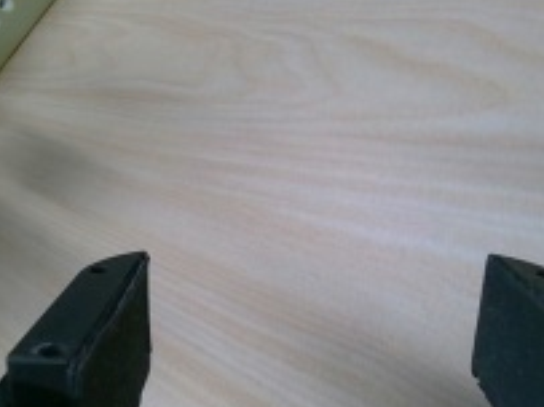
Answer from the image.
Query: Give me the depth of pixel (159, 199). Measure in centimetres. Round it. Digits only.
Result: 22
Query: Give me the depth of pixel (539, 6). Measure in centimetres. Round it. Digits only.
Result: 17
Query: Give me the depth of pixel (288, 263). Measure in centimetres. Round it. Digits only.
Result: 17
Query: Give me the depth of pixel (274, 108). Measure in centimetres. Round it. Digits only.
Result: 21
Query: Give me the depth of pixel (293, 245). Measure in centimetres. Round it. Digits only.
Result: 17
Query: Give me the depth of pixel (247, 17). Measure in centimetres. Round it. Digits only.
Result: 25
Query: If I'm looking through this camera, how far away is pixel (245, 4)? Measure in centimetres. Round it. Digits only.
Result: 26
